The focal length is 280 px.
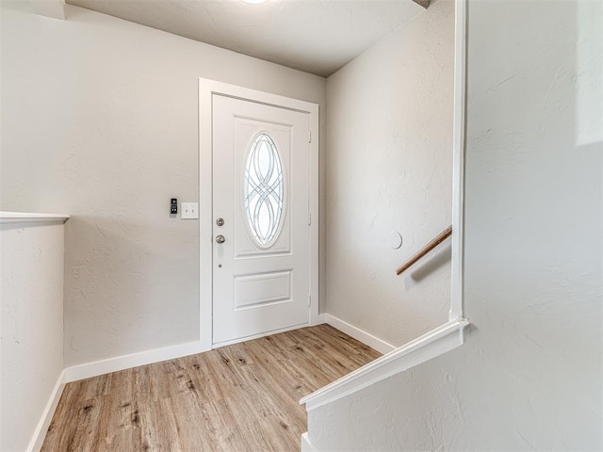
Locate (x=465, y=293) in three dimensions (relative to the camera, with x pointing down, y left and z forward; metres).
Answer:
(0.14, -0.33, 0.57)

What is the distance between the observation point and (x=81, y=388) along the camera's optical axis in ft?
5.94

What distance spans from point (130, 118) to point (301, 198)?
1.47 m

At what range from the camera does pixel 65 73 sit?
1841mm

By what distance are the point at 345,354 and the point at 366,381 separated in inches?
61.2

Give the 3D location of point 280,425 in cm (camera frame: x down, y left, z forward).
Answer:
(106, 11, 151)

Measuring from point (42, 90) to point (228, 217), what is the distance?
141 centimetres

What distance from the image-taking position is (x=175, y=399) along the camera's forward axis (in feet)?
5.58

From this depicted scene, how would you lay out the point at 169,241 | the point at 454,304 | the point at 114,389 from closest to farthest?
the point at 454,304
the point at 114,389
the point at 169,241

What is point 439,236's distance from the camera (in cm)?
176

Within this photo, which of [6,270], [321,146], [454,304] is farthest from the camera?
[321,146]

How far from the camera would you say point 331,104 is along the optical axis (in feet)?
9.09

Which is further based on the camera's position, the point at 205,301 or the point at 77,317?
the point at 205,301

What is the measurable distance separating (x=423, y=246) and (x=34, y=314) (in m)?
2.19

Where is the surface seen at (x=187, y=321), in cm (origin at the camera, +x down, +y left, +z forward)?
(75, 89, 224)

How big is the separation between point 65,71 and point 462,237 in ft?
8.08

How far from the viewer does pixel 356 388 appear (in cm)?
87

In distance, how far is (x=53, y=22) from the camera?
1.81 meters

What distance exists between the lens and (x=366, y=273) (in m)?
2.43

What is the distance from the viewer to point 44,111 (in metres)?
1.79

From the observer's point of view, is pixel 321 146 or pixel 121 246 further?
pixel 321 146

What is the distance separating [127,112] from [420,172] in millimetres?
2093
